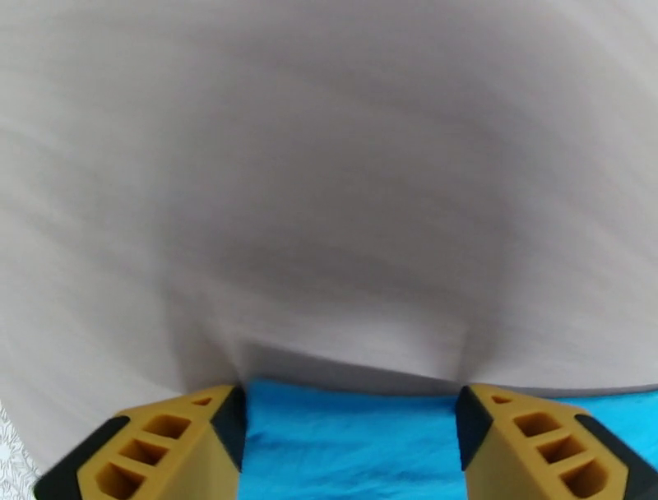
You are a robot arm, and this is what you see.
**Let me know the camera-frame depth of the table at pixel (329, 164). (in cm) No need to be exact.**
The camera is 7 centimeters from the table at pixel (329, 164).

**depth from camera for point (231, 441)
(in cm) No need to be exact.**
Approximately 8 centimeters.

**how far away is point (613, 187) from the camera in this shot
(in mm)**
76 millimeters or so.

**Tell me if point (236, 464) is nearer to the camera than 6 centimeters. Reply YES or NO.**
NO.

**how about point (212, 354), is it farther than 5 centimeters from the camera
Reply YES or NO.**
YES.

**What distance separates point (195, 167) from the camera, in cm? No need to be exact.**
Around 7 centimeters.

